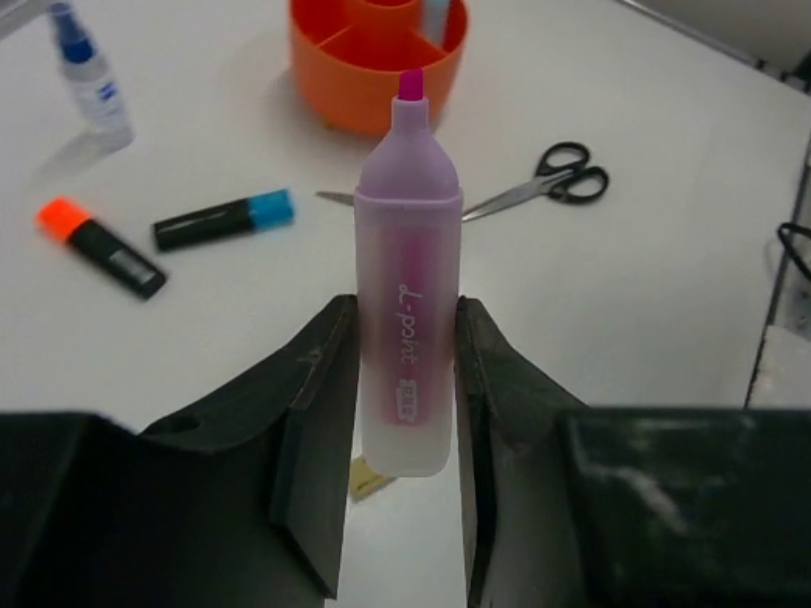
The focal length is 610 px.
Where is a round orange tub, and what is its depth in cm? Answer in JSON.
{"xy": [323, 56], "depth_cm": 45.3}
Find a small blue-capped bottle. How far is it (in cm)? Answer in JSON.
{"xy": [90, 81], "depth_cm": 43.1}
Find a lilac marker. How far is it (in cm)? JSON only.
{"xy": [410, 196], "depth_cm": 12.5}
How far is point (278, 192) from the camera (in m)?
0.479
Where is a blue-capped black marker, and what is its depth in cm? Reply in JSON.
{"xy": [224, 218], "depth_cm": 45.9}
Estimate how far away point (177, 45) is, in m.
0.562
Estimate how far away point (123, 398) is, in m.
0.395
